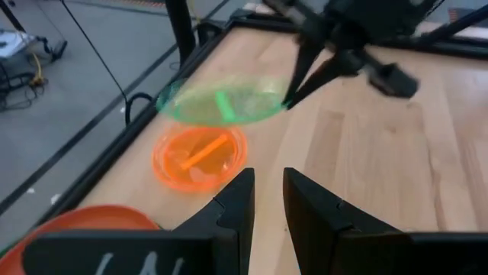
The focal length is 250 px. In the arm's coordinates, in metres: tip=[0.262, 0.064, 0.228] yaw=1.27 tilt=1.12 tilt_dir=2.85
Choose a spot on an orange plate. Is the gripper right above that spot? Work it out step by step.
Orange plate: at (200, 156)
Spot straight below the gripper: below the picture
Gap right in the picture ~ -0.094 m
Gap up in the picture ~ 0.215 m
Picture right, in the arm's axes = (cos(yaw), sin(yaw)) = (cos(1.27), sin(1.27)) = (0.296, 0.955)
Picture up, in the arm's axes = (-sin(yaw), cos(yaw)) = (-0.955, 0.296)
Move = gap right * picture right + gap up * picture up = -0.094 * (0.296, 0.955) + 0.215 * (-0.955, 0.296) = (-0.233, -0.026) m
Goal = tip + move = (0.262, 0.064) + (-0.233, -0.026) = (0.029, 0.038) m
Length of the move = sqrt((-0.233)**2 + (-0.026)**2) = 0.234 m
Lined up (within 0.02 m)? 0.234 >= 0.02, so no
